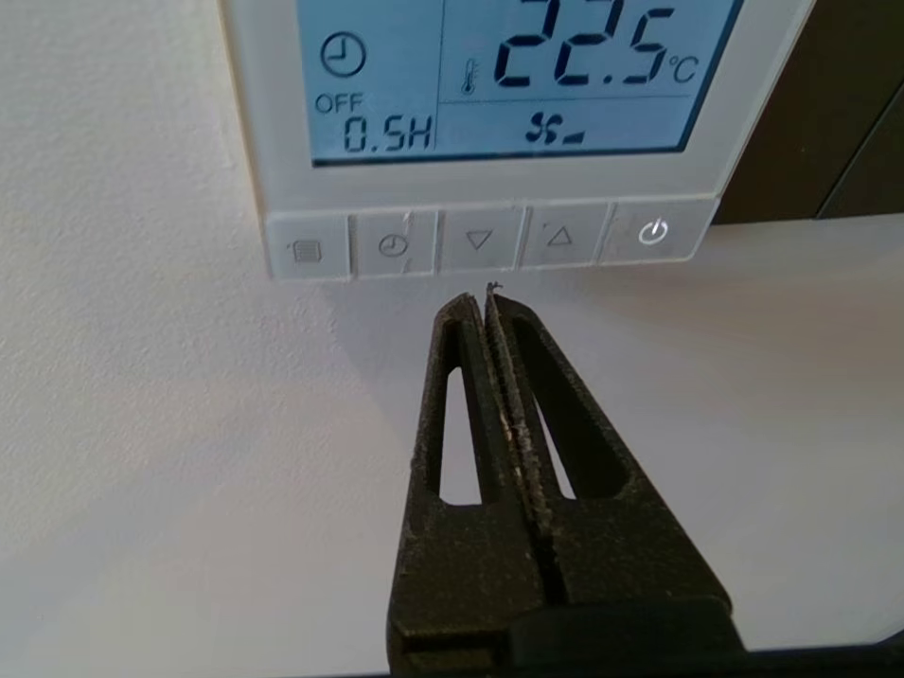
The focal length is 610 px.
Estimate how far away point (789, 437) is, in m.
0.209
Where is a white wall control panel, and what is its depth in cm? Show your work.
Pixel: (492, 184)
Edges: (245, 140), (747, 140)
Size in pixels = 747 - 245 = 502 px
Real size ≈ 7.8 cm
Distance from the camera = focal length · real size / size in pixels = 610 · 7.8 / 502 = 9.5 cm
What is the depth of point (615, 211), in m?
0.103
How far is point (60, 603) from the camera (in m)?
0.230
